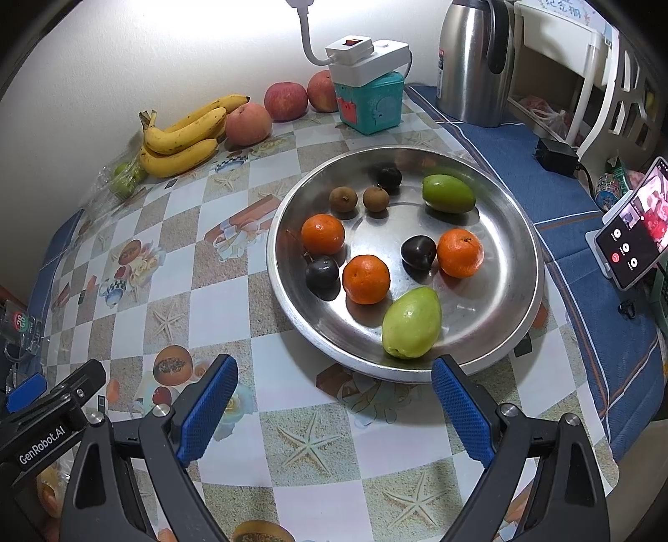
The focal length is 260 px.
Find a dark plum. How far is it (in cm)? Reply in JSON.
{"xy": [418, 251], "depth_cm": 18.9}
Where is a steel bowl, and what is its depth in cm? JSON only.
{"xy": [490, 309], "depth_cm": 17.7}
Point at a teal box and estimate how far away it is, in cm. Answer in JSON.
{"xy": [370, 108], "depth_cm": 26.4}
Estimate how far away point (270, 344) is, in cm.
19.4
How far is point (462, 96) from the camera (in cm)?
28.1
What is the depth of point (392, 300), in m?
0.196
